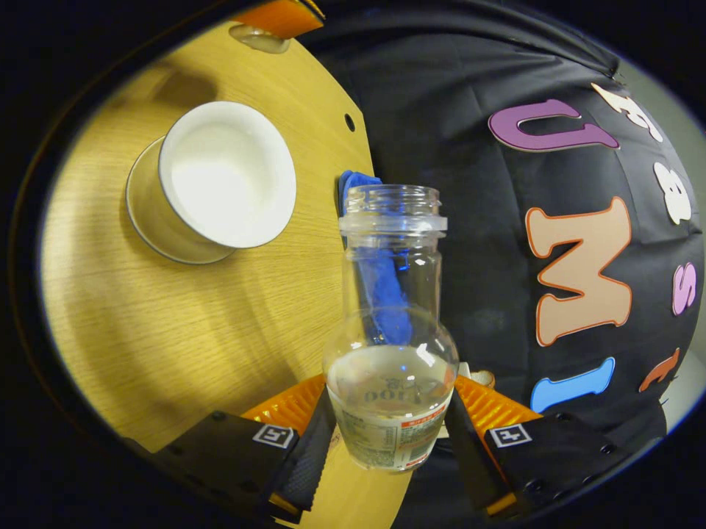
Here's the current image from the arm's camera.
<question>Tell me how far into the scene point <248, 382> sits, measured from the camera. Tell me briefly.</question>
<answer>The camera is separated from point <248, 382> by 13.8 cm.</answer>
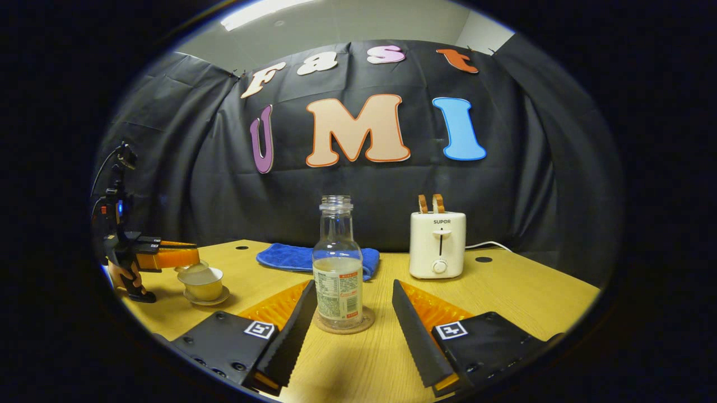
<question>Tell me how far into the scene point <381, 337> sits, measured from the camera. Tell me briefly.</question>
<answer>The camera is separated from point <381, 337> by 15.1 cm.</answer>
